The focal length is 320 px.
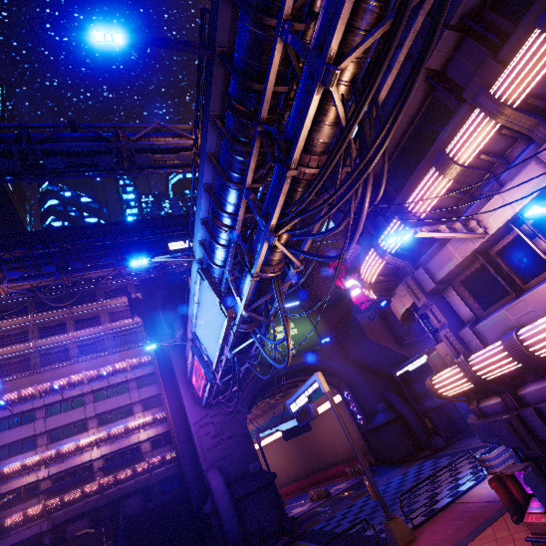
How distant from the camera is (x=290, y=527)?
2221 centimetres

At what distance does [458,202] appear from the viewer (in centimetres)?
958

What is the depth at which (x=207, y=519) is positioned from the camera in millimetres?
25237

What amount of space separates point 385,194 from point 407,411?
26566mm

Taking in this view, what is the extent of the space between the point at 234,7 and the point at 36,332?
54.5 metres

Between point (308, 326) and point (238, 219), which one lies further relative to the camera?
point (308, 326)

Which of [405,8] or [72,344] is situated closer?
[405,8]

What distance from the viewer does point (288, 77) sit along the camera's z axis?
9.92 m

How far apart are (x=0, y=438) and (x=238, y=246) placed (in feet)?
127

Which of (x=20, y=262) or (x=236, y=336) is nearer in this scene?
(x=236, y=336)

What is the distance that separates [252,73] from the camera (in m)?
9.33

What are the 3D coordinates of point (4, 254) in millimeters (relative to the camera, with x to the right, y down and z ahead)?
(-38029, -2482, 44522)

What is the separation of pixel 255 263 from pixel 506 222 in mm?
7727

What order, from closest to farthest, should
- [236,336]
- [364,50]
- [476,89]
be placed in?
[364,50], [476,89], [236,336]

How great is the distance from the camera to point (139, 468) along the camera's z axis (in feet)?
111

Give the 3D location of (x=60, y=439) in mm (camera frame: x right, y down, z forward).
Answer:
(-24113, 18970, 34715)

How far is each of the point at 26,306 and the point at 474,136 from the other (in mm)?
61690

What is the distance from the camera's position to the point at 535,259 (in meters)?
8.37

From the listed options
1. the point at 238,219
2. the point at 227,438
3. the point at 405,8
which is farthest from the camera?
the point at 227,438

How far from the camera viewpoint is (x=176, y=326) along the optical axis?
29252 millimetres

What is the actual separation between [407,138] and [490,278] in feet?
17.3

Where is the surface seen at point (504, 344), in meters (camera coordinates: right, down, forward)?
(5.84, 1.82, 8.08)

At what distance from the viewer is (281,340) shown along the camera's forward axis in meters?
14.3
